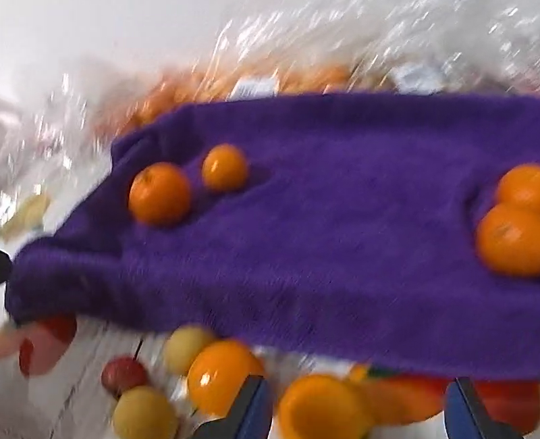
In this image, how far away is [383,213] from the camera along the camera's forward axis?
237 millimetres

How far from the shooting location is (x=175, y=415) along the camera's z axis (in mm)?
158

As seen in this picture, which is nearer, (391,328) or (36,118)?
(391,328)

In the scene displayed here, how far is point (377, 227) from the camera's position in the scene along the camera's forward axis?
0.748 feet

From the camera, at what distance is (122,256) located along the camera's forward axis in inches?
10.27

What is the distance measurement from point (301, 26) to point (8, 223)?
0.356m

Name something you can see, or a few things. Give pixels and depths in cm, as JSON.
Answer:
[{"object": "purple towel", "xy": [350, 226], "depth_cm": 23.5}, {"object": "blurred round orange", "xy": [325, 425], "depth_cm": 12.8}]

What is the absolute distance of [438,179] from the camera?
0.829 ft

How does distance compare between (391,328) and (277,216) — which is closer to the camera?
(391,328)

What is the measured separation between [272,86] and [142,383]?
0.290m

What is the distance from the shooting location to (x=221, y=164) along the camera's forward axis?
0.921 feet

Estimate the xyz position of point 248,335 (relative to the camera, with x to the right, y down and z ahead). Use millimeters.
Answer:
(-10, 51, 180)

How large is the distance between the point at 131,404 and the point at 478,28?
0.381 m

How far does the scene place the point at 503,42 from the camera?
0.303 metres

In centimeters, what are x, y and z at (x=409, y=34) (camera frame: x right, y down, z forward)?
(12.0, -17.7, 34.7)

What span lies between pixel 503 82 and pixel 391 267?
0.212 m

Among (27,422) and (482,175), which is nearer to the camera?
(27,422)

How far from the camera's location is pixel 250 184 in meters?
0.295
